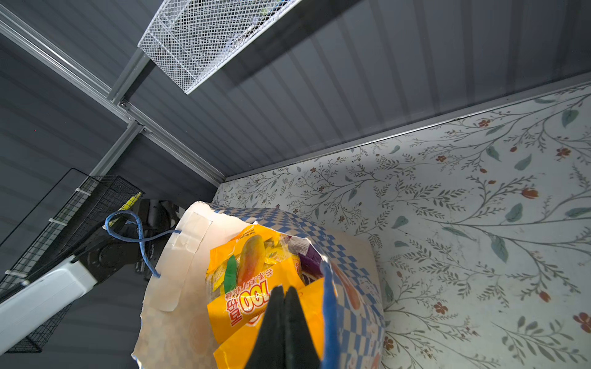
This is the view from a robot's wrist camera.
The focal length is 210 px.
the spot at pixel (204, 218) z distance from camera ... 348mm.
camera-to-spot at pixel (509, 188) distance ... 316mm.
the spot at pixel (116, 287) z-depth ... 640mm.
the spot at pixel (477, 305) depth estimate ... 274mm.
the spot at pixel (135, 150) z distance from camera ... 729mm.
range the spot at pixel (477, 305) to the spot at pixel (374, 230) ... 167mm.
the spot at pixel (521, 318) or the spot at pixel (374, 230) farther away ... The spot at pixel (374, 230).
